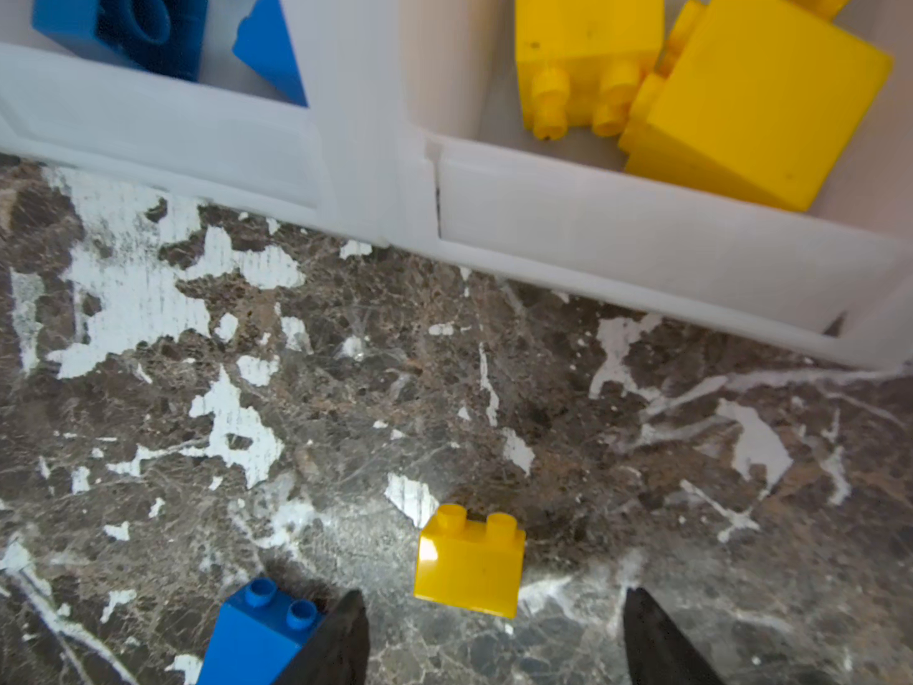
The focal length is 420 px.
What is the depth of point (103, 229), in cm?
15.1
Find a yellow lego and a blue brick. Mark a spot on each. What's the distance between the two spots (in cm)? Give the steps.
Yellow lego: at (469, 554), depth ≈ 12.4 cm
Blue brick: at (262, 48), depth ≈ 11.7 cm
Offset across the image ≈ 14.7 cm
Depth offset = 12.4 - 11.7 = 0.7 cm
Distance = √(offset across the image² + depth offset²) = √(14.7² + 0.7²) = 14.7 cm
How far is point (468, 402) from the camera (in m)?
0.136
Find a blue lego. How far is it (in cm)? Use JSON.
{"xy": [266, 624], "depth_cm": 13.5}
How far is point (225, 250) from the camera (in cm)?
14.5
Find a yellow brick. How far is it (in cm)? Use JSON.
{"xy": [740, 128], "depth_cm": 8.8}
